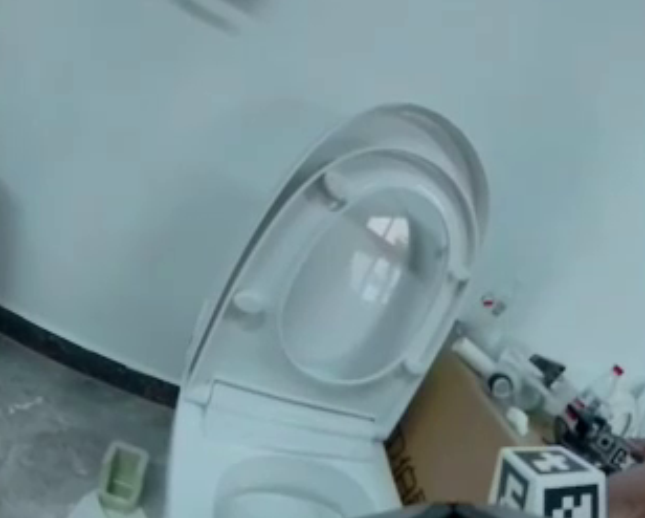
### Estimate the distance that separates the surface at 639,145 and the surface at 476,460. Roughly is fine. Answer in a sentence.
The distance separating the surface at 639,145 and the surface at 476,460 is roughly 45 inches.

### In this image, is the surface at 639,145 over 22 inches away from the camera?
Yes.

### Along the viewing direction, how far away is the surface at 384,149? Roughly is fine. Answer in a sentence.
From the lens, the surface at 384,149 is about 17 inches away.

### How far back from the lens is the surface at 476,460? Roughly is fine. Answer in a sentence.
From the lens, the surface at 476,460 is about 15 inches away.

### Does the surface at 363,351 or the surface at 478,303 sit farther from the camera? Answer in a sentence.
Of the two, the surface at 363,351 and the surface at 478,303, the farther is the surface at 478,303.

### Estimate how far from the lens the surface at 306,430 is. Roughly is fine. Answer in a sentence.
Relative to the camera, the surface at 306,430 sits at a depth of 19 inches.

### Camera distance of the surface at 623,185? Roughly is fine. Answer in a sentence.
From where the picture was taken, the surface at 623,185 is about 31 inches away.

